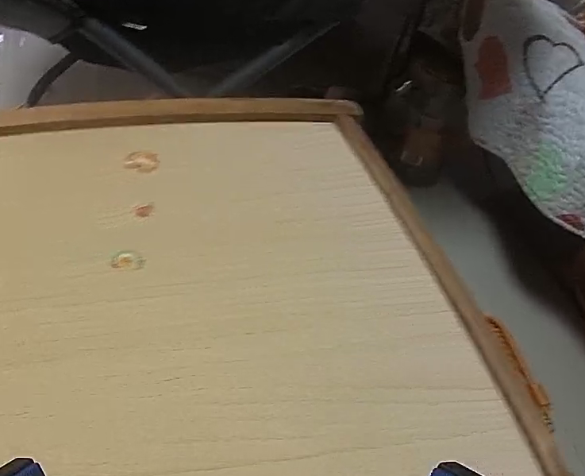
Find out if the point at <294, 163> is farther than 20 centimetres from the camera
yes
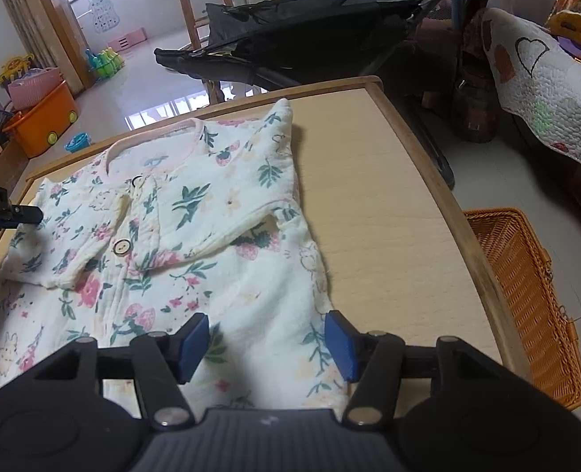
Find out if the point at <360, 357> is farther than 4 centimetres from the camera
yes
